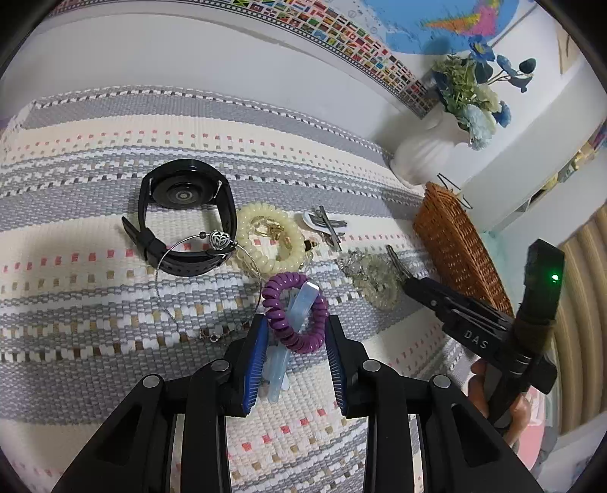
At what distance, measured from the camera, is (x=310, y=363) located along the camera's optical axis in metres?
0.14

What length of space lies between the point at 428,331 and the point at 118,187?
0.32 meters

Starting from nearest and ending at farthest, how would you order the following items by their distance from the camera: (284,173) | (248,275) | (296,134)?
1. (248,275)
2. (284,173)
3. (296,134)

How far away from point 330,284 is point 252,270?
0.214ft

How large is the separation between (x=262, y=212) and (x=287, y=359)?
10.1 cm

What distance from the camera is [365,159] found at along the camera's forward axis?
14.10 inches

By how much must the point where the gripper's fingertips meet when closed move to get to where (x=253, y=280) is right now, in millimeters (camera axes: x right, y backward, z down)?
(-29, -20, -21)

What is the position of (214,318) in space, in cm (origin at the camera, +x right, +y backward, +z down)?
(-4.8, -12.5, 3.4)

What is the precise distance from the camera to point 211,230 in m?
0.15

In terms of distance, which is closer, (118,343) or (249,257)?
(118,343)

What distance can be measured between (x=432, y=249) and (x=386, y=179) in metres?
0.15

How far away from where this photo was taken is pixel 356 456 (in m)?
0.12

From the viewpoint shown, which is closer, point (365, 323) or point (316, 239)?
point (365, 323)

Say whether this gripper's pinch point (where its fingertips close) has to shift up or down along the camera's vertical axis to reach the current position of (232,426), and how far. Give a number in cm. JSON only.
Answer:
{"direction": "down", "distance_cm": 5.4}

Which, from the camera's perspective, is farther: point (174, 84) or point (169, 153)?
point (174, 84)

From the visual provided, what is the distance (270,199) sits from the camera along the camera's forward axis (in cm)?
19.8

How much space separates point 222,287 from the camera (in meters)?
0.14

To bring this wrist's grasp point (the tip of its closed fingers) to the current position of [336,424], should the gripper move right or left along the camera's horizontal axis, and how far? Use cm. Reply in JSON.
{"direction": "right", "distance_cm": 2.5}

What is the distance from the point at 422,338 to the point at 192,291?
0.22m

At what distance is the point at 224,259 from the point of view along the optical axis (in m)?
0.13

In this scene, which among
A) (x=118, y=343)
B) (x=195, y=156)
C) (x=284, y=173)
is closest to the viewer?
(x=118, y=343)

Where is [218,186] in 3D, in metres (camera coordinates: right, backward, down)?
(-0.050, -0.135, -0.046)

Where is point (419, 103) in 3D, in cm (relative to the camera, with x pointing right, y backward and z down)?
(24.0, -34.1, -30.9)

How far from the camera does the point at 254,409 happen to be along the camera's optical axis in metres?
0.11

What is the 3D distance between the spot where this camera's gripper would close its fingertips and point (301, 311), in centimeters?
1.0

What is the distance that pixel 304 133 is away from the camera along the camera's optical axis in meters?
0.28

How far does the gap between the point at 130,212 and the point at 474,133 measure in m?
0.47
